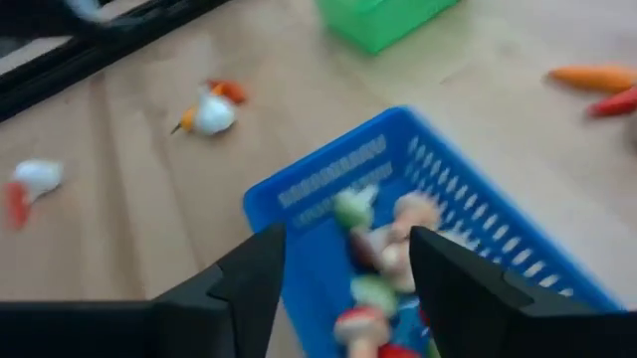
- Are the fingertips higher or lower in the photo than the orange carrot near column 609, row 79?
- lower
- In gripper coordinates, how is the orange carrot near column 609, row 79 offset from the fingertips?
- 191 mm right / 44 mm up / 140 mm forward
